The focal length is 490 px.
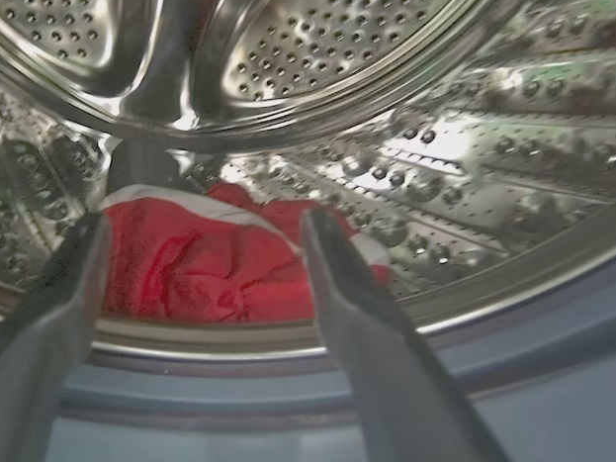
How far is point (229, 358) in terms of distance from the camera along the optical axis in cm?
20.0

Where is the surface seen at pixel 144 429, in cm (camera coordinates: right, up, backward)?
(-6.1, -7.5, -18.0)

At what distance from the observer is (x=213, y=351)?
199 mm

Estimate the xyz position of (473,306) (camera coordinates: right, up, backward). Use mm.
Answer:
(67, -31, -219)

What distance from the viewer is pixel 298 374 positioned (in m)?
0.203

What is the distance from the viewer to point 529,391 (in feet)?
0.629

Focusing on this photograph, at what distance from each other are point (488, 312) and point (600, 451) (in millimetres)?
60

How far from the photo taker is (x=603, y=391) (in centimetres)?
17.9

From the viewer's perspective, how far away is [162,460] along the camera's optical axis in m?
0.176

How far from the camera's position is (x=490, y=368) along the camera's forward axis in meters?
0.203

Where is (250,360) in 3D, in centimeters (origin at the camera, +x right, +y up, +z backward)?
(-2.4, -5.2, -20.0)

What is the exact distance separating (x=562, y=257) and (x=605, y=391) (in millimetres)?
52

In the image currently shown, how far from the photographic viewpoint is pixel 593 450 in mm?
172

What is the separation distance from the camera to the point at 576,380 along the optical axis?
0.186 meters
